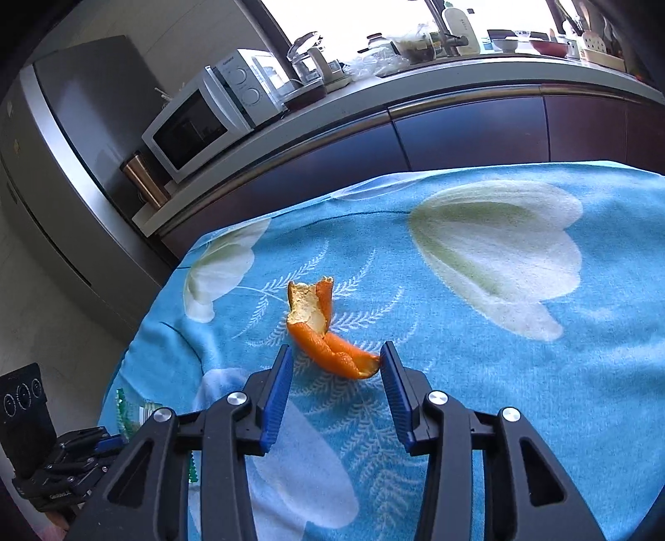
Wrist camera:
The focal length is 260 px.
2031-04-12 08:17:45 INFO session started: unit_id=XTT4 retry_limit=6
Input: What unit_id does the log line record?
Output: XTT4
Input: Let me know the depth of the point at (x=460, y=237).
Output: 151 millimetres
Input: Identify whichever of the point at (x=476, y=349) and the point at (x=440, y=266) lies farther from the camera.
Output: the point at (x=440, y=266)
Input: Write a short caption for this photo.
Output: Gripper reaching for orange peel
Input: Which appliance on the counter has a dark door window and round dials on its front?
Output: It is a microwave oven.
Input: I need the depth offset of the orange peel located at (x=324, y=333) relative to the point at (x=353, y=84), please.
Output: -389 millimetres
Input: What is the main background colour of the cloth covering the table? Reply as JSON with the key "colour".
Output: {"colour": "blue"}
